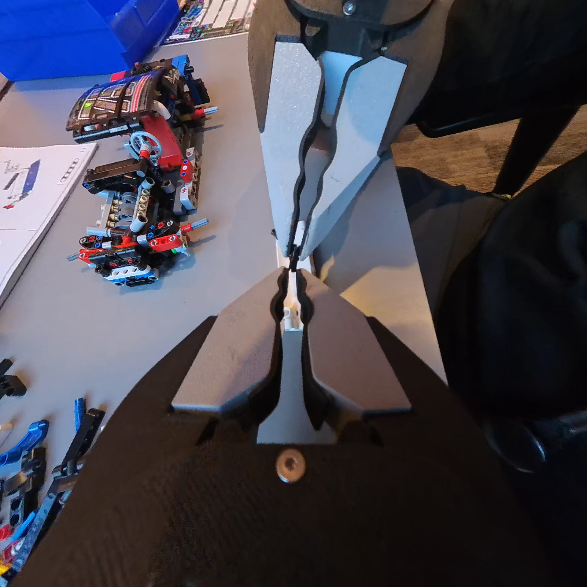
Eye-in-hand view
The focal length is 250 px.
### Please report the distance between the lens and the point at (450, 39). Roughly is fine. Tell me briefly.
Somewhere near 20 cm.

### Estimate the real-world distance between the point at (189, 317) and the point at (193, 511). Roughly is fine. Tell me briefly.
approx 16 cm

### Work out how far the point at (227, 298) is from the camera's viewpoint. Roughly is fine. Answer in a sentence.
It's about 20 cm away.

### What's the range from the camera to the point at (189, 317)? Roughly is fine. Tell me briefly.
About 19 cm from the camera.

